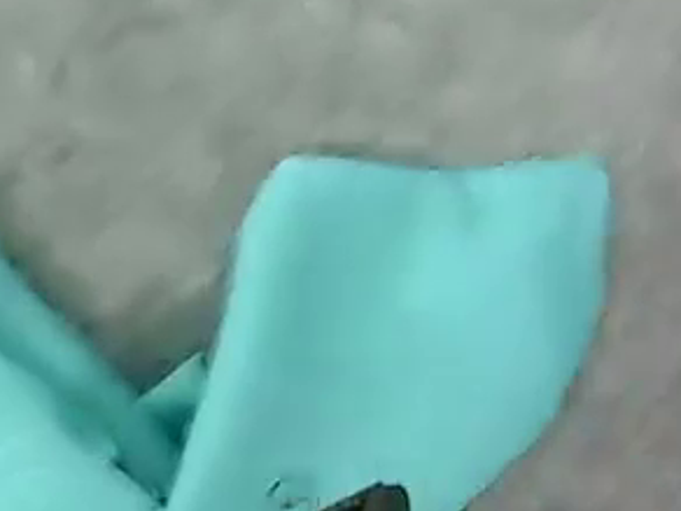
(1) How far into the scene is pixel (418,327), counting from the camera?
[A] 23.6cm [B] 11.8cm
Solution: A
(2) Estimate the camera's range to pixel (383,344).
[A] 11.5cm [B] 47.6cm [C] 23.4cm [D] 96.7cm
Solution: C
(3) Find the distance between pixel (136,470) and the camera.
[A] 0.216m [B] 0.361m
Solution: A
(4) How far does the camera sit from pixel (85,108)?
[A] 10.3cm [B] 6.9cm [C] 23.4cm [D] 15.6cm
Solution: C
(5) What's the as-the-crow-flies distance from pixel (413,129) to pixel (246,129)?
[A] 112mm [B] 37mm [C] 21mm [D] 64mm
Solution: B
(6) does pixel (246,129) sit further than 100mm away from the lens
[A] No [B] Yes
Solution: B
